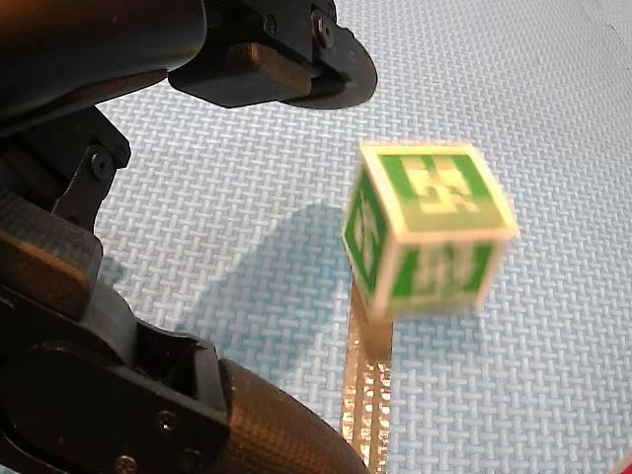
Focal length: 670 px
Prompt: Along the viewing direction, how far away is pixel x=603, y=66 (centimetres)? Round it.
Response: 29

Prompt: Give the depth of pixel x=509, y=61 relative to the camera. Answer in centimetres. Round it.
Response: 27

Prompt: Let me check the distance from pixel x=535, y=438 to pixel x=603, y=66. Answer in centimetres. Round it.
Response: 23

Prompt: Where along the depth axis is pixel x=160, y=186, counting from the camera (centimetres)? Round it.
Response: 20

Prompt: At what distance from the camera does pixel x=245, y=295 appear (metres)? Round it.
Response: 0.17

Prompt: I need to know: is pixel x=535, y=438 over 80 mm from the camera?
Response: Yes.

